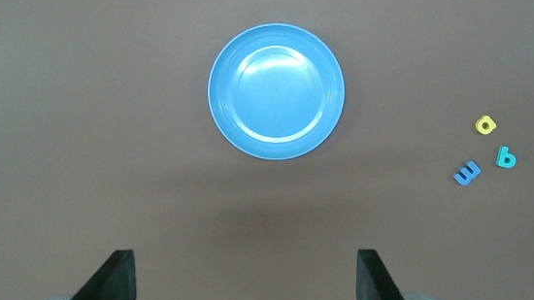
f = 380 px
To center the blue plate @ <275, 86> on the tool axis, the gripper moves 1.6 centimeters to the right and 7.0 centimeters up.
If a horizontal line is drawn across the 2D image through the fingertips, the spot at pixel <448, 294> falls below it.
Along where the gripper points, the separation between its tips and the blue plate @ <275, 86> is 40.4 centimeters.
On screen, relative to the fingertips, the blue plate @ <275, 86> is higher.
